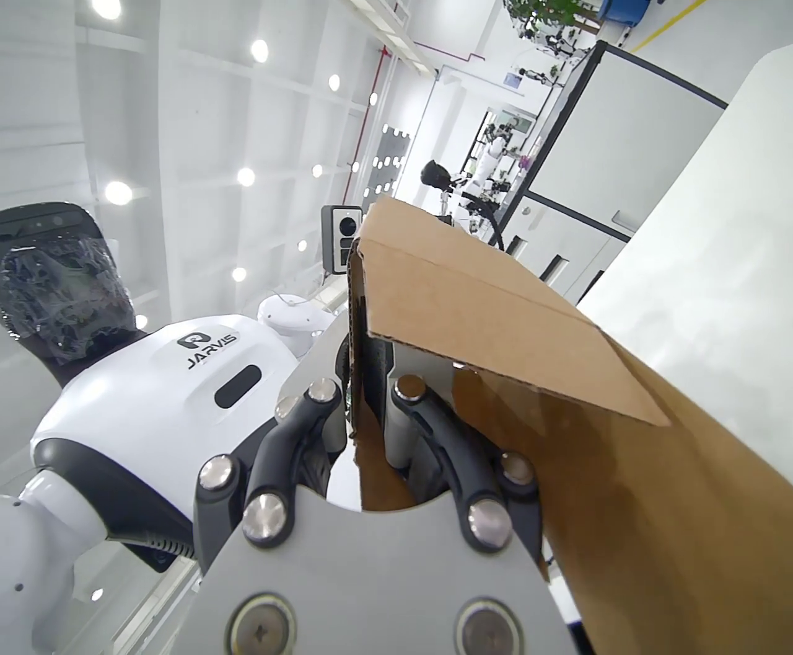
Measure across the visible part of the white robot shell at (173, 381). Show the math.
True size ≈ 18.7 cm
Opposite edges: (130, 472), (205, 317)
Apparent size = √((205 - 130)² + (472 - 317)²) = 172 px
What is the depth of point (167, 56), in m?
2.634
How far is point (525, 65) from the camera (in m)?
5.431
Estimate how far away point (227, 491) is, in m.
0.066
